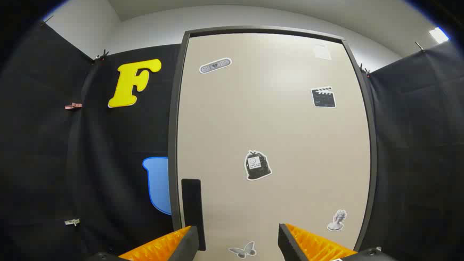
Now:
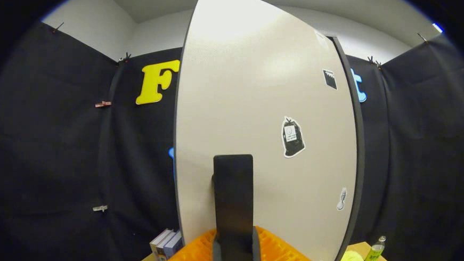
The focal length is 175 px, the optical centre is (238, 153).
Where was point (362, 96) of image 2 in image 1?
hidden
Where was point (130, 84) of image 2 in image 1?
[103, 85]
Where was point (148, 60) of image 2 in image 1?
[125, 59]
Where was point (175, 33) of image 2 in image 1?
[158, 31]
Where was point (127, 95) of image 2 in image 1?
[100, 97]
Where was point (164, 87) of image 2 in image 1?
[139, 88]
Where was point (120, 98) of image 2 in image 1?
[92, 100]
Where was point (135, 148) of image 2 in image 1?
[105, 157]
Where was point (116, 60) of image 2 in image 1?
[93, 58]
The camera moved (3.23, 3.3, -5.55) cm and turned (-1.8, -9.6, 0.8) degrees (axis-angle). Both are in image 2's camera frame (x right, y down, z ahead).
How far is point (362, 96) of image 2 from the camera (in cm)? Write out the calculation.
In image 1: hidden, so can't triangulate
Estimated depth ~ 78.0 cm
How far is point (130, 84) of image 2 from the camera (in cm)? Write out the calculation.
In image 1: (103, 85)
Lens distortion: too large to triangulate
Estimated depth ~ 78.7 cm
